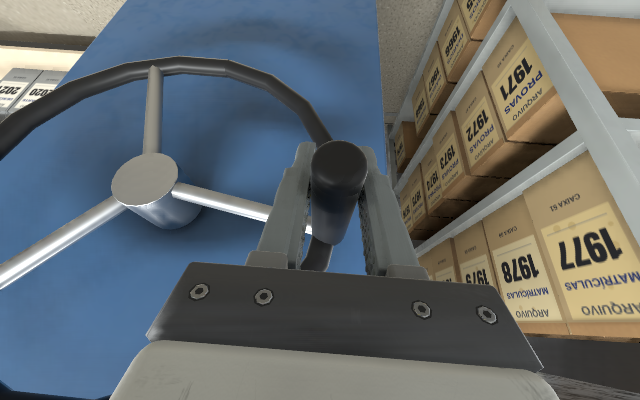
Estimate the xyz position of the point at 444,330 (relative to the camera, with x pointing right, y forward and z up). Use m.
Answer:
(0.027, 0.053, -0.028)

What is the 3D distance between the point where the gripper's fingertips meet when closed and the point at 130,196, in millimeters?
157

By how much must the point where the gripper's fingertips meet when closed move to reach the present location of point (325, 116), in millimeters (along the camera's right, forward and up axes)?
(-4, 134, 72)

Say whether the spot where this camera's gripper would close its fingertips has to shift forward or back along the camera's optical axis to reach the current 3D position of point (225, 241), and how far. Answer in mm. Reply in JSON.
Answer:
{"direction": "forward", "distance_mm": 60}

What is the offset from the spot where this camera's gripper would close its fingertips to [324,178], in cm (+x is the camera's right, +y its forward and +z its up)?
(-0.8, -6.3, -2.1)

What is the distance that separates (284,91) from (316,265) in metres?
0.17

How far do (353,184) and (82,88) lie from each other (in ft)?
0.99

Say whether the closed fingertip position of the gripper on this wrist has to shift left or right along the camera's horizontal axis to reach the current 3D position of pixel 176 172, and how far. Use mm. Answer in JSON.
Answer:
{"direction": "left", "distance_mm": 125}

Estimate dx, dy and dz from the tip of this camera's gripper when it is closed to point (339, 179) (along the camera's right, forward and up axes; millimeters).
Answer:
(-2, -64, -22)

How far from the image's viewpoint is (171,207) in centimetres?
20.0

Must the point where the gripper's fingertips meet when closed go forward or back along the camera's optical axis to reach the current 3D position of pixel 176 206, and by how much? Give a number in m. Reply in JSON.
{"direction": "forward", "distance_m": 0.038}

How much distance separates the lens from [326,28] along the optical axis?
38.3 centimetres

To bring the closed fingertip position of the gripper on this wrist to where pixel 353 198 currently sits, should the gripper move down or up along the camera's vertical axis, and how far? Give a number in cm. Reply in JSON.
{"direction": "down", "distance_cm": 2.9}

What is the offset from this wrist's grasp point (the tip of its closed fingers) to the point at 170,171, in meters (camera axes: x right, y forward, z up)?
(-0.130, 0.031, -0.007)

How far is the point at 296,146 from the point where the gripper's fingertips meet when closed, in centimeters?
12.2

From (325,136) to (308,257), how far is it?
10.7cm

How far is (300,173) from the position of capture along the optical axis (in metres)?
0.12

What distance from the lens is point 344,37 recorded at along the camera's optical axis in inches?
14.71

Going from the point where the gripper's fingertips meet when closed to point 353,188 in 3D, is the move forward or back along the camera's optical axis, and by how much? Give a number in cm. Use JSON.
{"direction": "back", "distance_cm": 6.0}

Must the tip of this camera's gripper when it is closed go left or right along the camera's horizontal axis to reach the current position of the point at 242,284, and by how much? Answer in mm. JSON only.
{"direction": "left", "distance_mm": 29}
